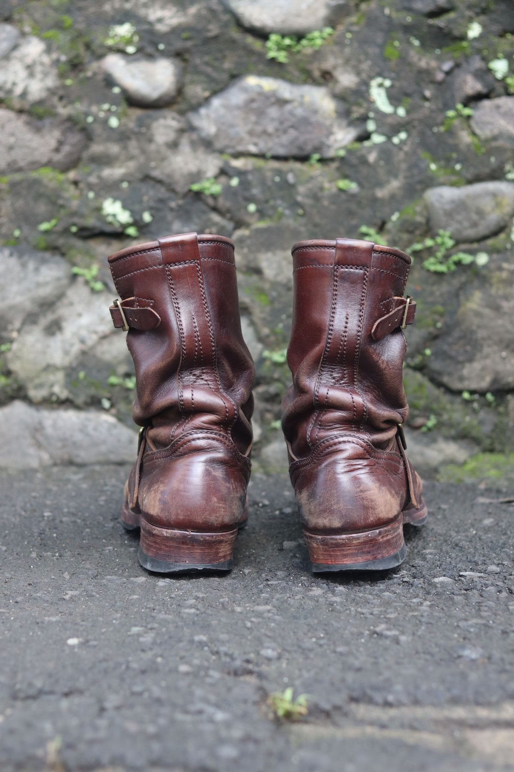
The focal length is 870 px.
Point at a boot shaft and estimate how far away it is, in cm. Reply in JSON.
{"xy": [346, 343], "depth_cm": 71.2}
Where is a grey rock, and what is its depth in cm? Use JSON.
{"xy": [274, 119], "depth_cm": 101.6}
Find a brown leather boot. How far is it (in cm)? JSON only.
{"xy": [185, 400], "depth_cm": 71.9}
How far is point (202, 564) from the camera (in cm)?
69.2
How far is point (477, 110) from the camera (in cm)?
101.5
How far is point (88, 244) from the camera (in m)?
1.031
